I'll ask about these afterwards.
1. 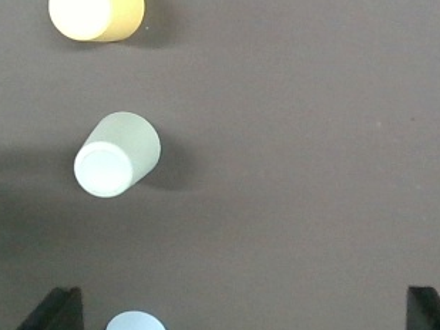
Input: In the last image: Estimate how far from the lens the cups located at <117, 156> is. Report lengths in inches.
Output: 20.6 in
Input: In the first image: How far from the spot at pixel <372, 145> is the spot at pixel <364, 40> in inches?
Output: 4.6 in
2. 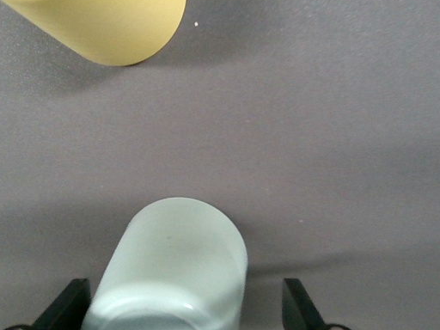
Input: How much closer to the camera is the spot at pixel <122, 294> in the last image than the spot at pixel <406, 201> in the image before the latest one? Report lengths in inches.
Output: 19.7 in
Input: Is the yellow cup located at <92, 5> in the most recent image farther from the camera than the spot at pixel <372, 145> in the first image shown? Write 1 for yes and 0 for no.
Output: 0
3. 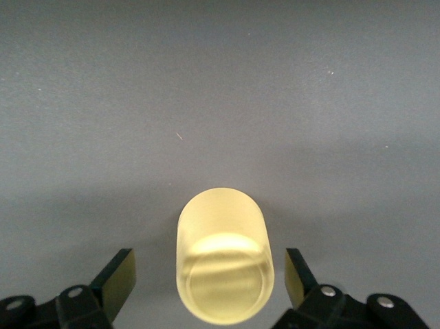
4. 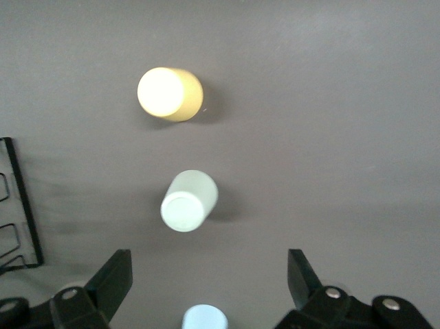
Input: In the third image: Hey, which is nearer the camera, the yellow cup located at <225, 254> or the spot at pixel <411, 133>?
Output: the yellow cup located at <225, 254>
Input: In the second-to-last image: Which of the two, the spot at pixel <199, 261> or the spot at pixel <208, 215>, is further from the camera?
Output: the spot at pixel <208, 215>
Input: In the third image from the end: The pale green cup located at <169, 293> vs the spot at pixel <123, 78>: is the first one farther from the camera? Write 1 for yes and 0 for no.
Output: 0
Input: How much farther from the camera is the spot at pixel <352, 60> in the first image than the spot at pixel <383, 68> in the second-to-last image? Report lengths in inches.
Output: 13.4 in
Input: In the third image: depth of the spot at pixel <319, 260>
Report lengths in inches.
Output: 9.5 in
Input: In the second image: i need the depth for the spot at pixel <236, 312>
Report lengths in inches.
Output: 5.3 in
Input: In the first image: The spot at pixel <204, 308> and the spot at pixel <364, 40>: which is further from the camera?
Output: the spot at pixel <204, 308>
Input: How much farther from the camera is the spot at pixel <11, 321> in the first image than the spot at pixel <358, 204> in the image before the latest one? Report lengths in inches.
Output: 18.5 in
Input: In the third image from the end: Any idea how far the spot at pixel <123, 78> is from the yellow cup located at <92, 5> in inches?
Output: 2.8 in
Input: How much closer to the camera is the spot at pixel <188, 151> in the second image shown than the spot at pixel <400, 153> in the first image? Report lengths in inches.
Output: 16.0 in
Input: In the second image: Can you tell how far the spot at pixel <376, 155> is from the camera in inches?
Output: 7.3 in
